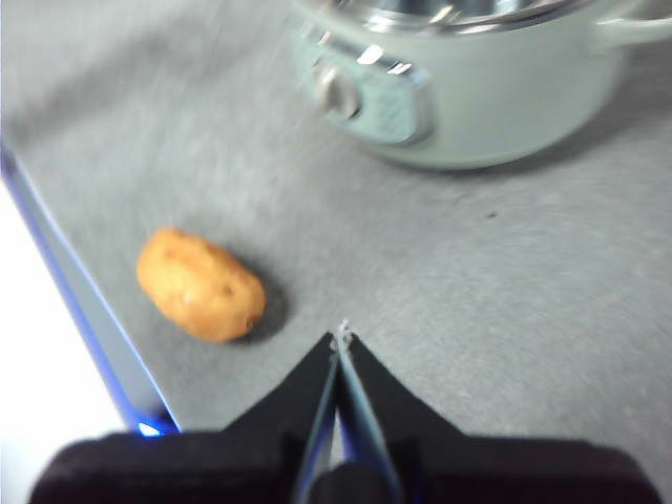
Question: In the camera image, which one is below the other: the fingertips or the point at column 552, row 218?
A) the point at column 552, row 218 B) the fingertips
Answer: B

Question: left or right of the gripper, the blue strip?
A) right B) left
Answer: B

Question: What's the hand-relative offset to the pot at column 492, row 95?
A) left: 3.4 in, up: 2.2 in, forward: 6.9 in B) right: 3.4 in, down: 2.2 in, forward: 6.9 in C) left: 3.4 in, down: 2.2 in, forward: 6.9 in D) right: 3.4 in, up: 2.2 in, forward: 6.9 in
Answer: D

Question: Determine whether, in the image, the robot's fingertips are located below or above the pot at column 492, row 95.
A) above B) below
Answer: B

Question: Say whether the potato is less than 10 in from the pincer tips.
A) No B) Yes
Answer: B

